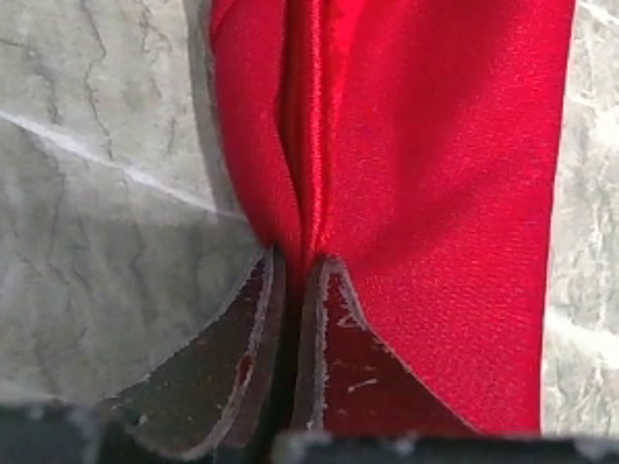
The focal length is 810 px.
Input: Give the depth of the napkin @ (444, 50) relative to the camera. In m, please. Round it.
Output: 0.16 m
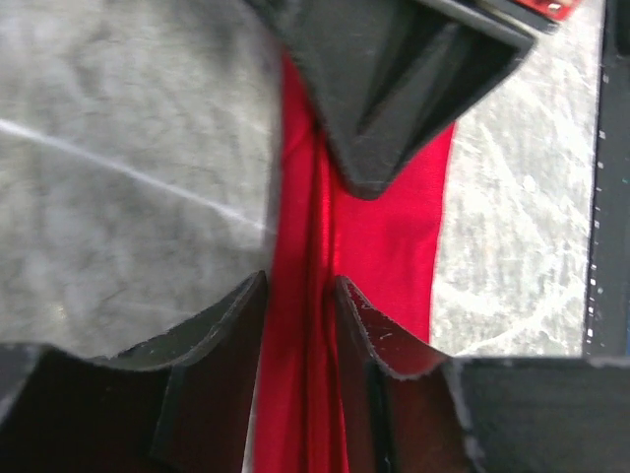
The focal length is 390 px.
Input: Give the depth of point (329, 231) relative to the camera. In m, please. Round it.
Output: 0.15 m
